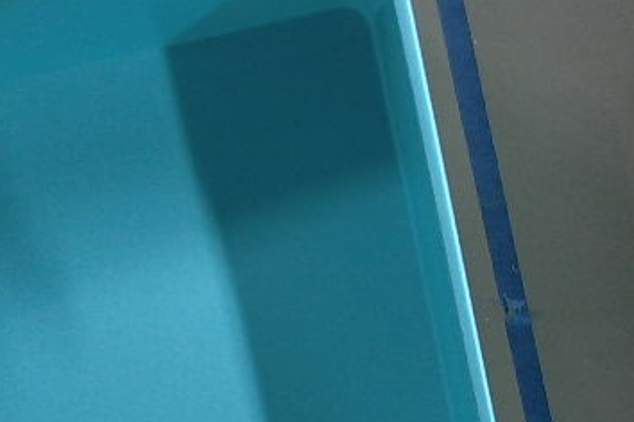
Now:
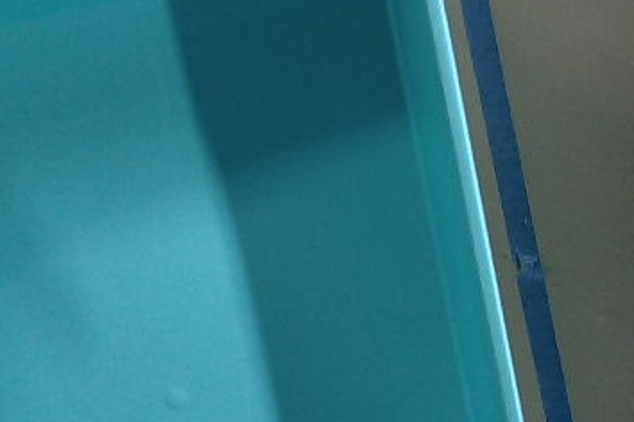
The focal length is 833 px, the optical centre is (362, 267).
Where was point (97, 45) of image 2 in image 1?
[98, 99]
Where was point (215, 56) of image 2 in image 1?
[212, 109]
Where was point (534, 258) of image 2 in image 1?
[522, 302]
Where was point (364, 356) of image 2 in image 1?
[356, 398]
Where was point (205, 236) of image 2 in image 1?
[202, 282]
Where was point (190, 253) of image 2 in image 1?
[188, 298]
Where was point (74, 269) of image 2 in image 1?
[75, 313]
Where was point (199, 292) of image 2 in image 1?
[197, 335]
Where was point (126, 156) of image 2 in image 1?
[126, 205]
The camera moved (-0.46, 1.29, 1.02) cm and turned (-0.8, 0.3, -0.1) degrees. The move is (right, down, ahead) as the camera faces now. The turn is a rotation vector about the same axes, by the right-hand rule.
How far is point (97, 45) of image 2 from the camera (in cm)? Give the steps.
Same point in image 1: (98, 99)
Lens distortion: small
Without the rotation = (98, 99) rotated by (0.8, -0.3, 0.1) degrees = (93, 86)
Shift in y = 86 − 45 = 41 px
Pixels from centre = 86 − 267 = -181 px
Depth = (focal length × move down − pixels from centre × move ahead) ÷ shift = (833 × 1.29 − (-181) × 1.02) ÷ 41 = (1074.57 − (-184.62)) ÷ 41 = 1259.19 ÷ 41 = 30.7 cm
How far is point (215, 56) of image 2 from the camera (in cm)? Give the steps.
Same point in image 1: (212, 109)
Lens distortion: small
Without the rotation = (212, 109) rotated by (0.8, -0.3, 0.1) degrees = (207, 96)
Shift in y = 96 − 56 = 40 px
Pixels from centre = 96 − 267 = -171 px
Depth = (focal length × move down − pixels from centre × move ahead) ÷ shift = (833 × 1.29 − (-171) × 1.02) ÷ 40 = (1074.57 − (-174.42)) ÷ 40 = 1248.99 ÷ 40 = 31.2 cm
